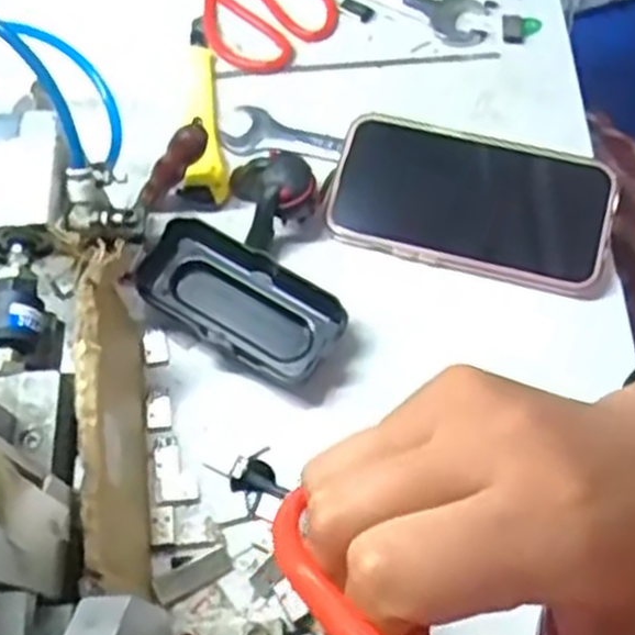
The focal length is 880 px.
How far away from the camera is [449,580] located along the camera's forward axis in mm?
175

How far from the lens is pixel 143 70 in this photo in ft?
1.806

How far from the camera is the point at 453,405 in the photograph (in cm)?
21.0

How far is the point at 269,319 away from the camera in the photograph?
0.470 meters

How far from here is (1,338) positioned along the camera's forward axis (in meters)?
0.370

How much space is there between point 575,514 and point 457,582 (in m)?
0.028

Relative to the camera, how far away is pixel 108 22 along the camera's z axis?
1.844 feet

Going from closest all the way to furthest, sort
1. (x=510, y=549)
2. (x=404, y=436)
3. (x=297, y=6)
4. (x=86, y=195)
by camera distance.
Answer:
1. (x=510, y=549)
2. (x=404, y=436)
3. (x=86, y=195)
4. (x=297, y=6)

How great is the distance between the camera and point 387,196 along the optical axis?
0.513 metres

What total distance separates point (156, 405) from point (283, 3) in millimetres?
272

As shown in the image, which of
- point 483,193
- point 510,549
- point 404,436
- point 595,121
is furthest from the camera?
point 595,121

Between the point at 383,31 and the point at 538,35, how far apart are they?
97 millimetres

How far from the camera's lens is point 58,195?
15.45 inches

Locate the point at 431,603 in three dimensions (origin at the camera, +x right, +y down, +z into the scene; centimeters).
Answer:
(2.2, 5.5, 17.4)

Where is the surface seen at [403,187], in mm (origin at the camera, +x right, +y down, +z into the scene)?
(50, -76, 508)

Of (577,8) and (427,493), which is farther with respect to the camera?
(577,8)

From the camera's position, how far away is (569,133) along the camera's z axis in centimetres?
51.8

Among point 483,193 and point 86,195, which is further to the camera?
point 483,193

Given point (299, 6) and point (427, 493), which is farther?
point (299, 6)

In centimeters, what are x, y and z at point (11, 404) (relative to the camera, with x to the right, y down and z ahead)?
(-12.4, 3.5, 36.0)

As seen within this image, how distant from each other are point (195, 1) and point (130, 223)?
0.556ft

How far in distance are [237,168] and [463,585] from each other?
13.96 inches

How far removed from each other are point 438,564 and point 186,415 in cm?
29.0
